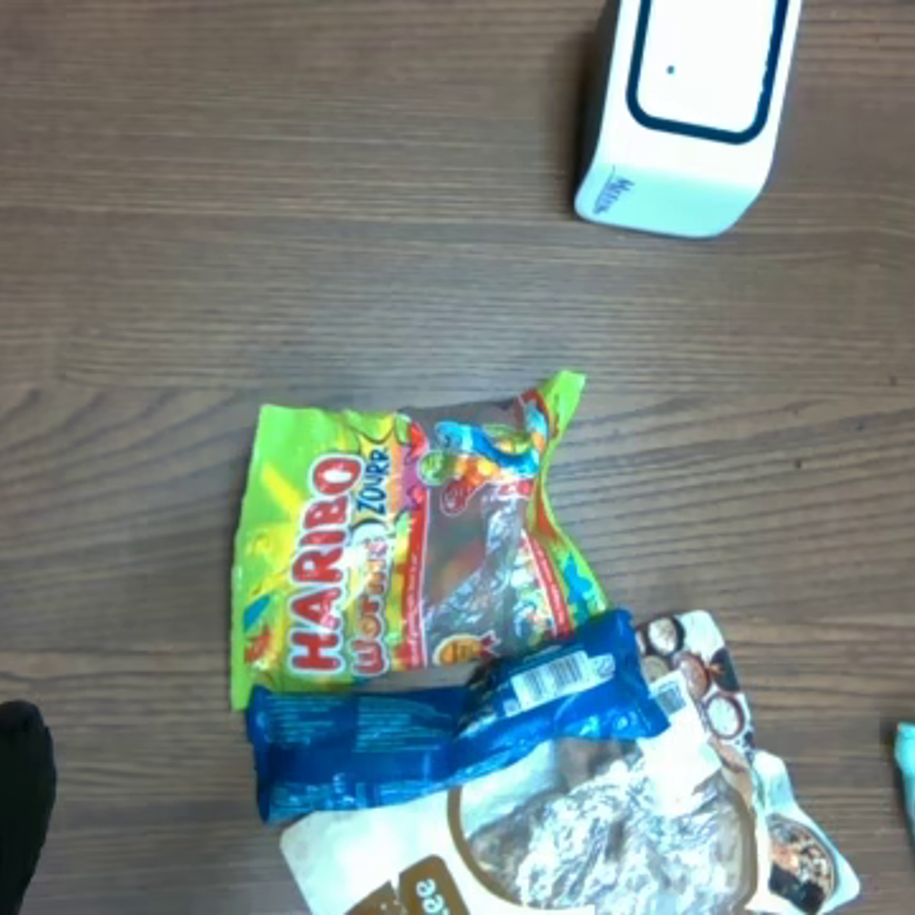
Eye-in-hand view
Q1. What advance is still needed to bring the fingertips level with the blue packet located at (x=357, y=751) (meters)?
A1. 0.196m

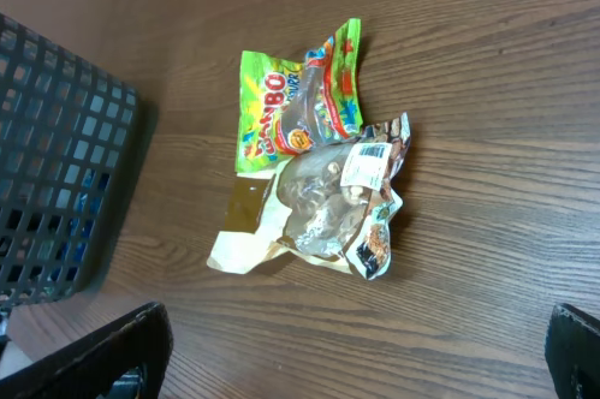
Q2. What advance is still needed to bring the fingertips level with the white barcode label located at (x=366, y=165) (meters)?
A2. 0.255m

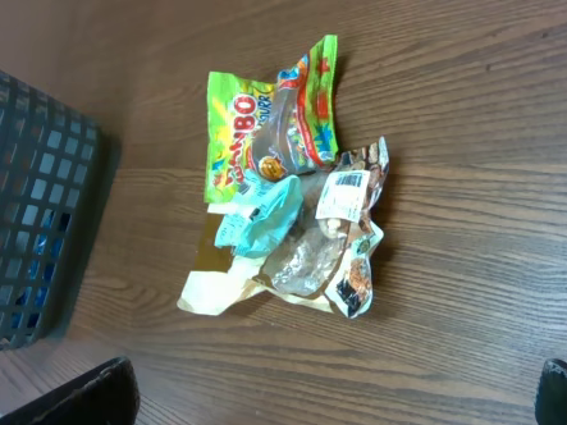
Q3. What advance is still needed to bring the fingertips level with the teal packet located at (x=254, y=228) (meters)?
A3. 0.201m

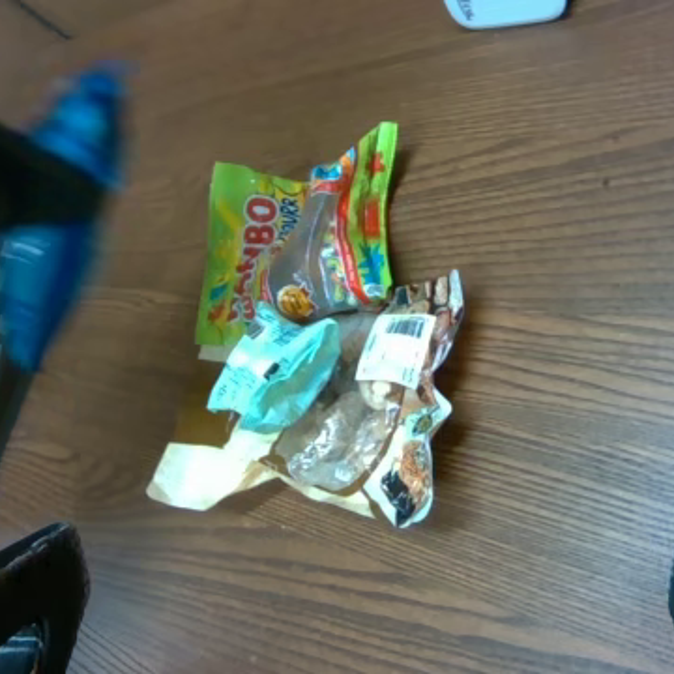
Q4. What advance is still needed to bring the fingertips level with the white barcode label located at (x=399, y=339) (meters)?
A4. 0.256m

